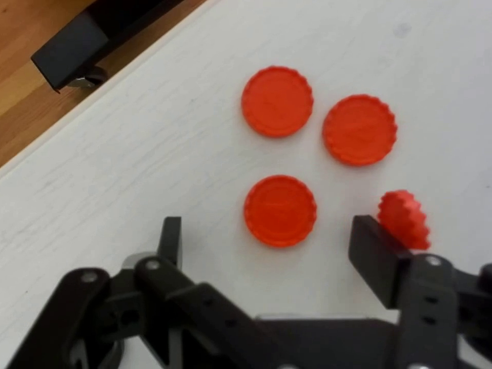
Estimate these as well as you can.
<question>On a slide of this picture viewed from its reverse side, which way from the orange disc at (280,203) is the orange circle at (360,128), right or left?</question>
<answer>Left.</answer>
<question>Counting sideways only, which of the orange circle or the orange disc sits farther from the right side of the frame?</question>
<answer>The orange disc.</answer>
